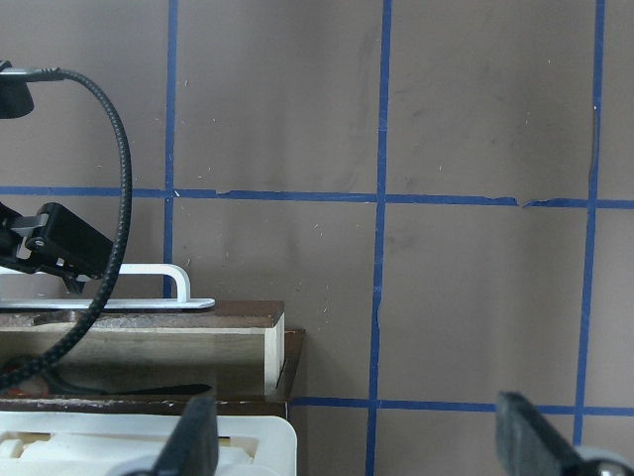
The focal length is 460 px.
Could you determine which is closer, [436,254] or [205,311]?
[205,311]

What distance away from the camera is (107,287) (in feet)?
1.04

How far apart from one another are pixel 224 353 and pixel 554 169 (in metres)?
0.41

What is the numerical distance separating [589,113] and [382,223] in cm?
26.2

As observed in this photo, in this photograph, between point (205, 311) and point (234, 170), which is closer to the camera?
point (205, 311)

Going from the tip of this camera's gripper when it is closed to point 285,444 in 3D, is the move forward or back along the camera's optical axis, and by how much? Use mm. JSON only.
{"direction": "forward", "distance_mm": 134}

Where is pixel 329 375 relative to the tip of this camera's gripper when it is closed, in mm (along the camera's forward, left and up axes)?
(378, -1, -101)

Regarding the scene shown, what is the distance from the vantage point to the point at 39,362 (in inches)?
11.70

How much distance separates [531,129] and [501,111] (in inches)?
1.54

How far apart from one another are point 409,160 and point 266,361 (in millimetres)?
278

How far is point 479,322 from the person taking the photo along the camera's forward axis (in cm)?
53.0

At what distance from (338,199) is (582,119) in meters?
0.29

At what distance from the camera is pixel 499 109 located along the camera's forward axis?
51.8 centimetres

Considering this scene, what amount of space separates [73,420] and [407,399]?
1.173ft

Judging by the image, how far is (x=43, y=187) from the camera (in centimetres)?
53.5

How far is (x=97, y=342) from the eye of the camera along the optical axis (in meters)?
0.41

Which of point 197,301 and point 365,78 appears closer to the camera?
point 197,301

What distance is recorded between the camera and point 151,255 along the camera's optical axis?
1.757ft

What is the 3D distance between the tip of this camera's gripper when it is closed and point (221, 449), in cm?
15.6

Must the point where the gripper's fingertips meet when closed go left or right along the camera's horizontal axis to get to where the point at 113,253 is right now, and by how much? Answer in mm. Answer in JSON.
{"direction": "left", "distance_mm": 160}

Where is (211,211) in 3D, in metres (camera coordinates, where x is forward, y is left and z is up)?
(0.532, 0.123, 0.032)

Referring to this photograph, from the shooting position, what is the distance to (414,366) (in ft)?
1.75

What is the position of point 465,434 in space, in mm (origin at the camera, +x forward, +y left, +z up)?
(537, -172, -228)

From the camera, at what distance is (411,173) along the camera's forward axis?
20.63 inches

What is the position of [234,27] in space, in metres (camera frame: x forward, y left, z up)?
(0.520, 0.095, 0.240)
